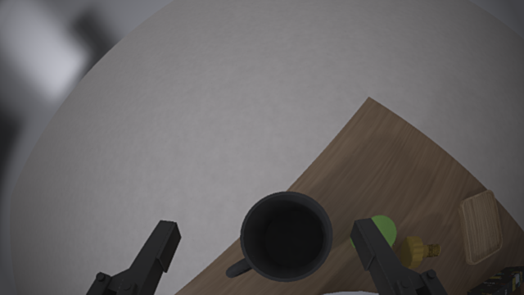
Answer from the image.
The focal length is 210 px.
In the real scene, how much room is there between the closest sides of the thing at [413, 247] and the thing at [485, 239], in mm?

59

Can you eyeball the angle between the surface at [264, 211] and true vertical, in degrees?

0

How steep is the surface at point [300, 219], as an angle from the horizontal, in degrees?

0

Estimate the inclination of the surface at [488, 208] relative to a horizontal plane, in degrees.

2

